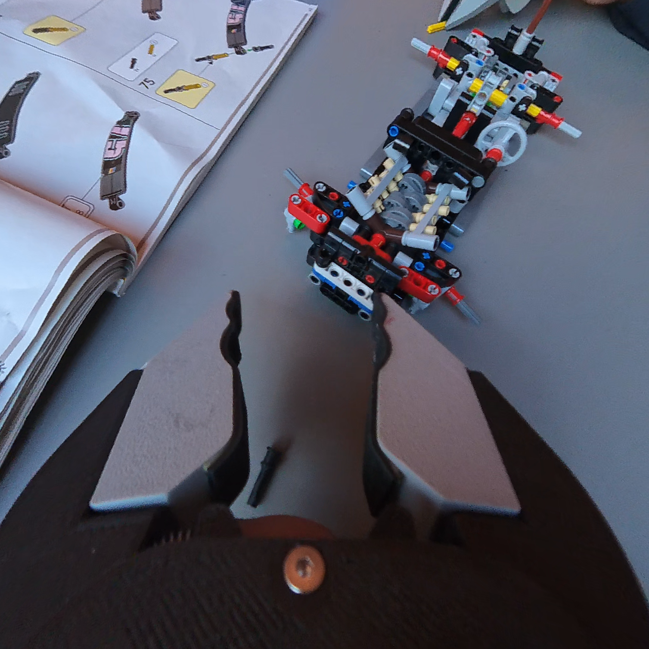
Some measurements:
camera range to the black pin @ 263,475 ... 6 inches.
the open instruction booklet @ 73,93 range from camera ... 8 inches.
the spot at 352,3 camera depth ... 11 inches.
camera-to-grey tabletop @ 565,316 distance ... 8 inches.
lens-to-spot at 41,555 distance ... 2 inches.
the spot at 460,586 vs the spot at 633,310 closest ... The spot at 460,586.
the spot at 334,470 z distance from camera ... 6 inches.
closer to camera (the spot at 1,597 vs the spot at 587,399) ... The spot at 1,597.
